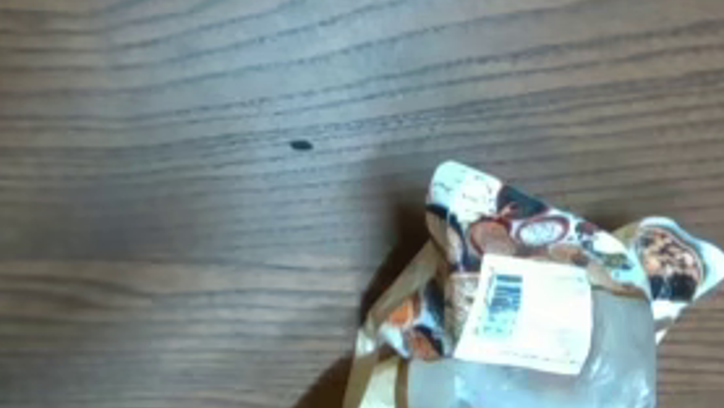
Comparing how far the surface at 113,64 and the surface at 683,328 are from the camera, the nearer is the surface at 113,64.
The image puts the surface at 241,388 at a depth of 325 millimetres.
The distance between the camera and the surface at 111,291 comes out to 308 millimetres.
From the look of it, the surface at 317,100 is 321 millimetres from the camera.
